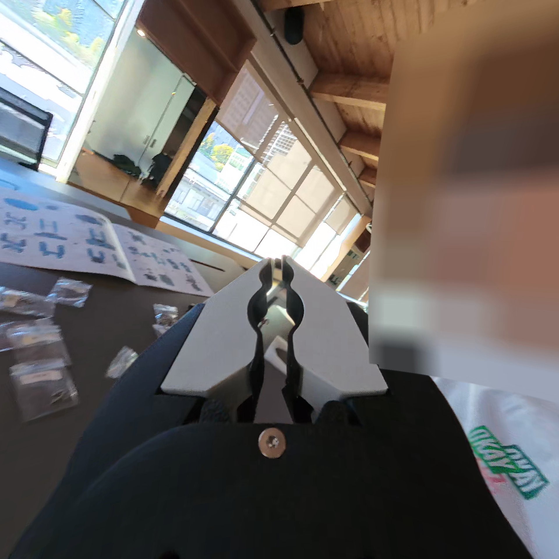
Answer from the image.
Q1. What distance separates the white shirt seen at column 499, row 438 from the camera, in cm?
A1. About 24.6cm.

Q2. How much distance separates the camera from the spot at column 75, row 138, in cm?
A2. About 238.3cm.

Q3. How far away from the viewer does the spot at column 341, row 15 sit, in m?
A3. About 2.530m.

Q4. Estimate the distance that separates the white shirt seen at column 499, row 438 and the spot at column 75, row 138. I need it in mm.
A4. About 3526mm.

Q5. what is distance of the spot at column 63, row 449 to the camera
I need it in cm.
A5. About 20.6cm.

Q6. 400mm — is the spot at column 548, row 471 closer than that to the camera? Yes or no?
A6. Yes.

